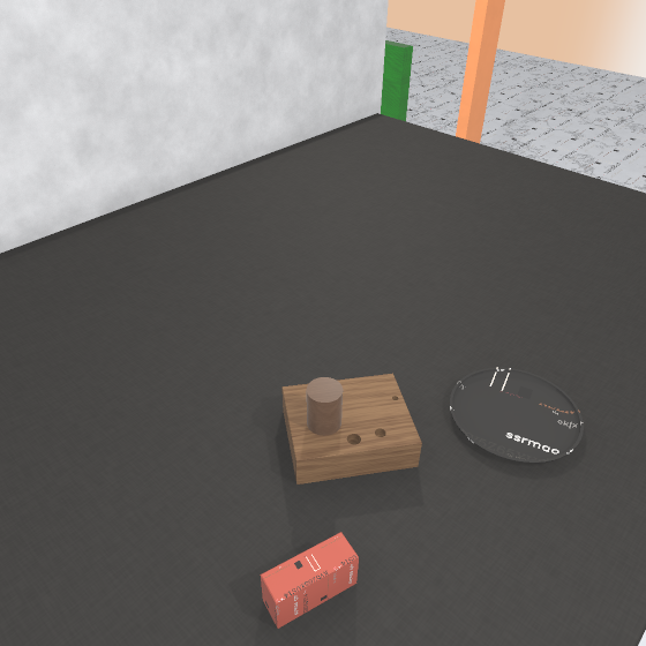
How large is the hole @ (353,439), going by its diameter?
14 mm.

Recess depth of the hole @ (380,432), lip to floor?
8 mm.

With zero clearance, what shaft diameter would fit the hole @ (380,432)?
11 mm.

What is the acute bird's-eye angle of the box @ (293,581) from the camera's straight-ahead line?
59°.

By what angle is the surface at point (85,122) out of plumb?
0°.

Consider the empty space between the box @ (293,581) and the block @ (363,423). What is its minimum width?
84 mm.

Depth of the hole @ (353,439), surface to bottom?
14 mm.

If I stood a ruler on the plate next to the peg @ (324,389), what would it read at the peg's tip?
46 mm.

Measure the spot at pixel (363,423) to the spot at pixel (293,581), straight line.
181 mm.

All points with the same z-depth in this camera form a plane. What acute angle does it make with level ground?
52°.

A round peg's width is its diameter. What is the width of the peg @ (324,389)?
35 mm.

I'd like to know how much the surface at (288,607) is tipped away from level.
90°.

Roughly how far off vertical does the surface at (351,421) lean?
90°.

